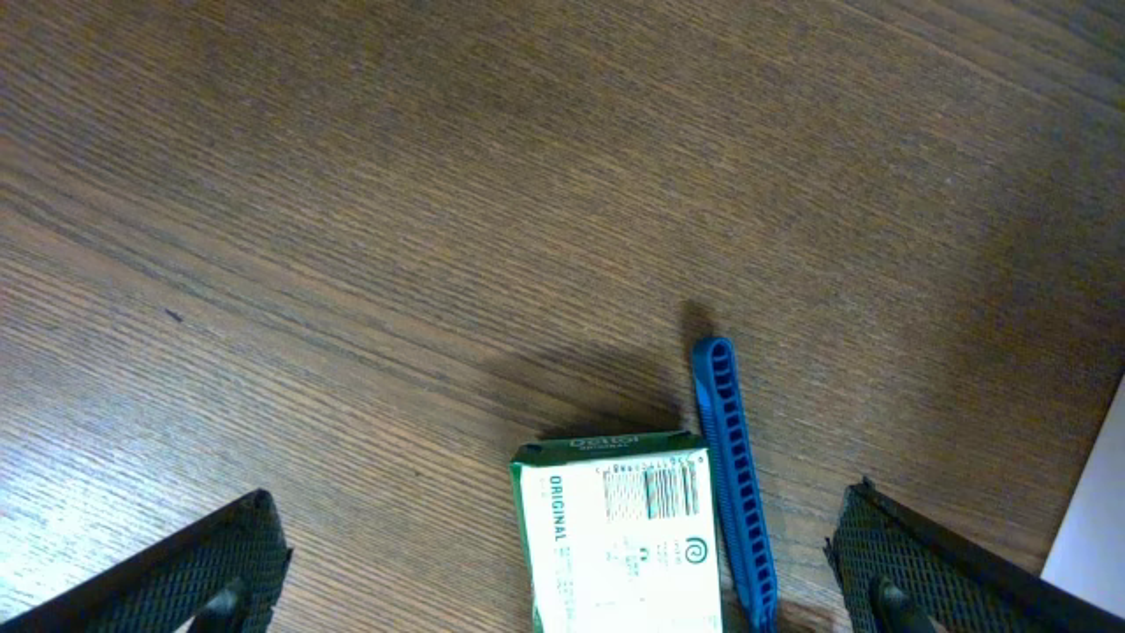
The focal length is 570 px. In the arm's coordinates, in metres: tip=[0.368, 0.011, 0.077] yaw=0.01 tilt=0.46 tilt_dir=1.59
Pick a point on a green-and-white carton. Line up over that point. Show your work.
Green-and-white carton: at (616, 509)
Going straight down, the gripper lands at: (561, 428)
Gap right in the picture ≈ 0.016 m
Gap up in the picture ≈ -0.017 m
Picture right, in the arm's axes = (cos(yaw), sin(yaw)) = (cos(0.01), sin(0.01)) = (1.000, 0.010)
Picture up, in the arm's axes = (-sin(yaw), cos(yaw)) = (-0.010, 1.000)
Move = gap right × picture right + gap up × picture up = 0.016 × (1.000, 0.010) + (-0.017) × (-0.010, 1.000) = (0.016, -0.017) m
Goal = tip + move = (0.368, 0.011) + (0.016, -0.017) = (0.384, -0.006) m
Length of the move = √(0.016² + (-0.017)²) = 0.023 m
Lined up before the move (within 0.02 m)? 0.023 ≥ 0.02, so no
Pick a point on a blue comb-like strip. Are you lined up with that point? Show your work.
Blue comb-like strip: at (712, 352)
Going straight down, the gripper lands at: (561, 428)
Gap right in the picture ≈ 0.046 m
Gap up in the picture ≈ 0.025 m
Picture right, in the arm's axes = (cos(yaw), sin(yaw)) = (cos(0.01), sin(0.01)) = (1.000, 0.010)
Picture up, in the arm's axes = (-sin(yaw), cos(yaw)) = (-0.010, 1.000)
Move = gap right × picture right + gap up × picture up = 0.046 × (1.000, 0.010) + 0.025 × (-0.010, 1.000) = (0.046, 0.025) m
Goal = tip + move = (0.368, 0.011) + (0.046, 0.025) = (0.414, 0.036) m
Length of the move = √(0.046² + 0.025²) = 0.052 m
Lined up (within 0.02 m)? 0.052 ≥ 0.02, so no
